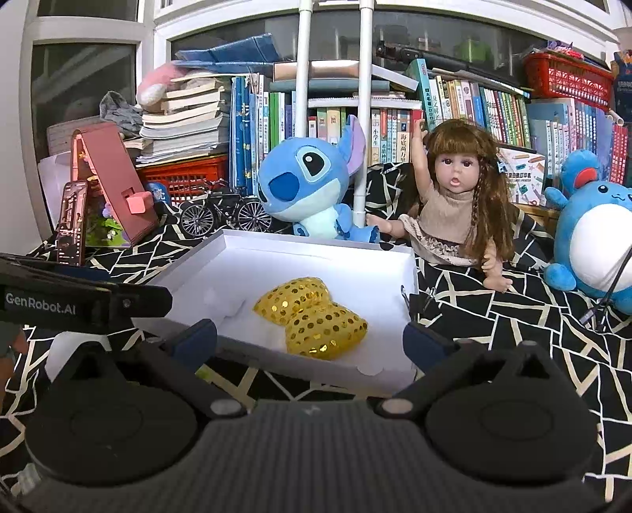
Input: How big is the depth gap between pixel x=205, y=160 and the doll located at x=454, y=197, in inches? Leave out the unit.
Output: 4.7
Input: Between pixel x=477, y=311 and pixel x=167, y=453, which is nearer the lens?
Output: pixel x=167, y=453
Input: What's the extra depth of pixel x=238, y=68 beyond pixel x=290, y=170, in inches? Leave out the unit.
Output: 4.2
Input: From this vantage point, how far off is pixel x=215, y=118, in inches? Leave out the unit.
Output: 18.9
